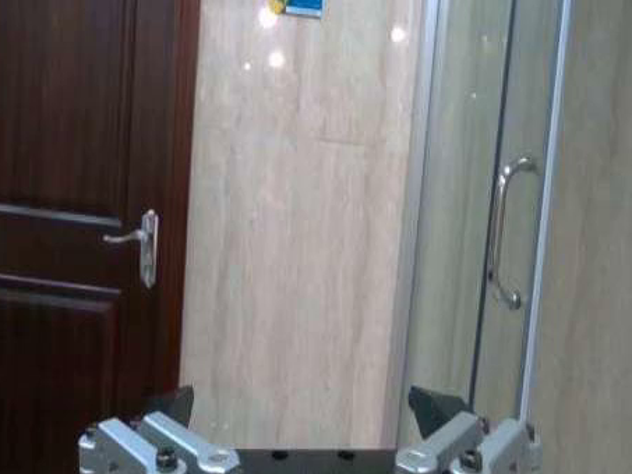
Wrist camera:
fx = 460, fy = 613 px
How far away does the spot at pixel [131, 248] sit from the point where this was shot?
113.7 centimeters
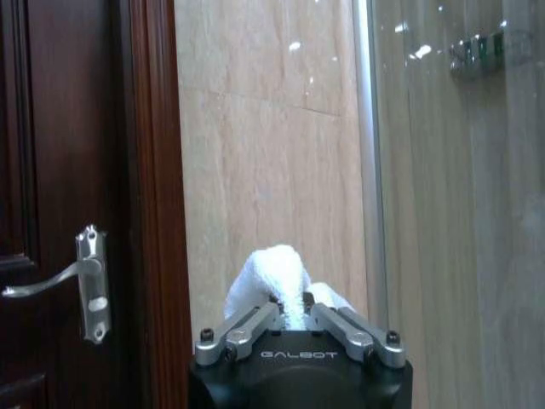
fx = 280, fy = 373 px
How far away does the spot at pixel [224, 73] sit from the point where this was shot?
53.7 centimeters
